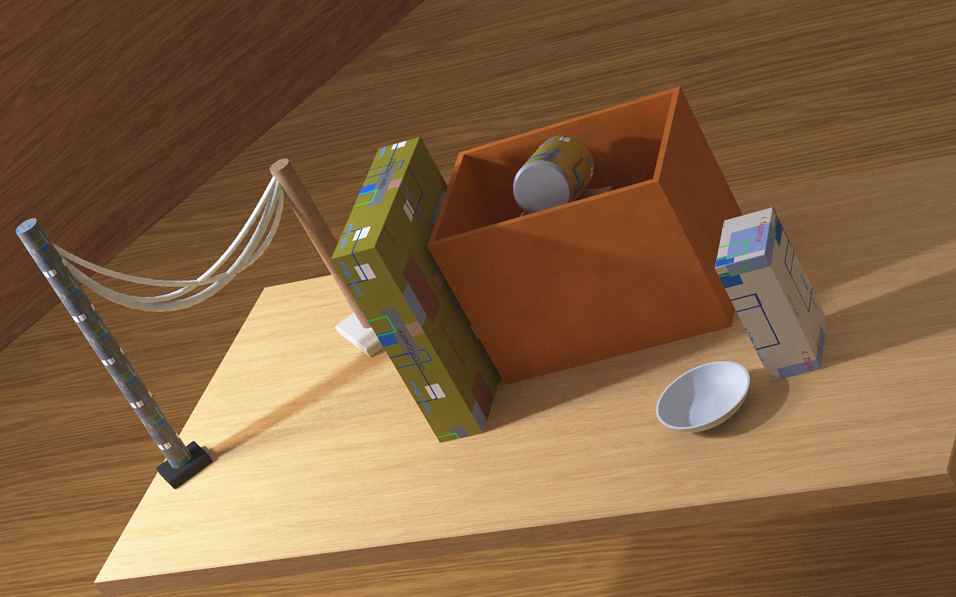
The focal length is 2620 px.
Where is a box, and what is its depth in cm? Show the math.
Pixel: (415, 292)
Opposite edges: (372, 162), (450, 440)
Size in pixels = √((450 - 372)² + (440 - 162)²) = 289 px
Real size ≈ 34.8 cm
Depth = focal length × real size / size in pixels = 2620 × 34.8 / 289 = 315.5 cm
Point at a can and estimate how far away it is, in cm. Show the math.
Pixel: (553, 174)
Opposite edges: (531, 157), (577, 197)
Size in pixels = √((577 - 531)² + (197 - 157)²) = 61 px
Real size ≈ 7.2 cm
Depth = focal length × real size / size in pixels = 2620 × 7.2 / 61 = 309.2 cm
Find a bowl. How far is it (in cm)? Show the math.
Pixel: (703, 397)
Opposite edges: (659, 420), (748, 375)
Size in pixels = √((748 - 659)² + (420 - 375)²) = 100 px
Real size ≈ 11.3 cm
Depth = focal length × real size / size in pixels = 2620 × 11.3 / 100 = 296.1 cm
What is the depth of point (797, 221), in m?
3.211
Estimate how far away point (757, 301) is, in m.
2.904
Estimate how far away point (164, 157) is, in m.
5.587
